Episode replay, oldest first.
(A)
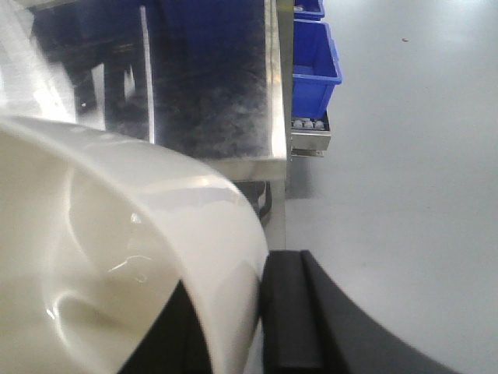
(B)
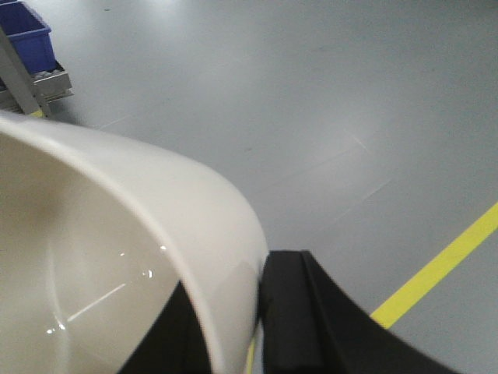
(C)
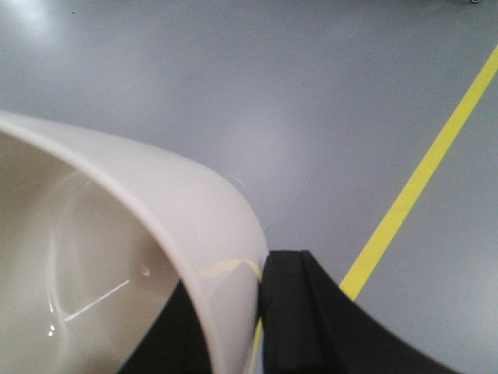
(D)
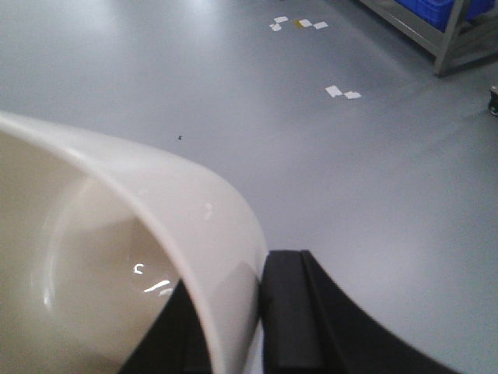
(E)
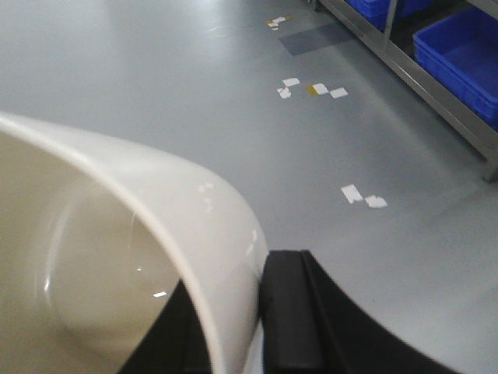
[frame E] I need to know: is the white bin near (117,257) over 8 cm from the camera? yes
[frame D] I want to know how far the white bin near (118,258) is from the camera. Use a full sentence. The white bin near (118,258) is at a depth of 17.5 cm.
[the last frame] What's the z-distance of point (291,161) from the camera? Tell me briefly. The distance between the lens and point (291,161) is 143.7 cm.
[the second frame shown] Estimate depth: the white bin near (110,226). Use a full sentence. The photo places the white bin near (110,226) at a depth of 17.1 cm.
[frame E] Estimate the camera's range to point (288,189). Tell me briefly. Along the camera's viewing axis, point (288,189) is 136.0 cm out.
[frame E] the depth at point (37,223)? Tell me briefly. The camera sees point (37,223) at a depth of 18.3 cm.
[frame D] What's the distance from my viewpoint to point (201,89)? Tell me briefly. The distance between the lens and point (201,89) is 169.0 cm.
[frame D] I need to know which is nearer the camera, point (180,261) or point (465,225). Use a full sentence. Comparing point (180,261) and point (465,225), the smaller distance from the camera belongs to point (180,261).
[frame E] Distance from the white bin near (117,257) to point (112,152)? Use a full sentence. From point (112,152) to the white bin near (117,257) it is 9.6 cm.
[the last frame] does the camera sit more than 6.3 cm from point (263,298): yes
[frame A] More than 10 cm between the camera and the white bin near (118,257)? yes
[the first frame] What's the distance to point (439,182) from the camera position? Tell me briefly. Point (439,182) is at a depth of 139.0 cm.
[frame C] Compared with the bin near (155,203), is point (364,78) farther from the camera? yes
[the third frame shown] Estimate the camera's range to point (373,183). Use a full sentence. Seen from the camera, point (373,183) lies at a depth of 136.5 cm.
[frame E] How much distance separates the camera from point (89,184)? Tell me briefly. The camera sees point (89,184) at a depth of 18.2 cm.
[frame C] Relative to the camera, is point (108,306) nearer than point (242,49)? yes
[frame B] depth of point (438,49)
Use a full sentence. From where the picture was taken, point (438,49) is about 200.8 cm away.
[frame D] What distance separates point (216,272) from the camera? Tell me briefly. Point (216,272) has a depth from the camera of 9.3 cm.
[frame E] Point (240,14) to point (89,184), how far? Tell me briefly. The distance separating point (240,14) and point (89,184) is roughly 223.7 cm.
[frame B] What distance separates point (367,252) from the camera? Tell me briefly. The camera sees point (367,252) at a depth of 123.2 cm.
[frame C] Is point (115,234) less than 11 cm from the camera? no
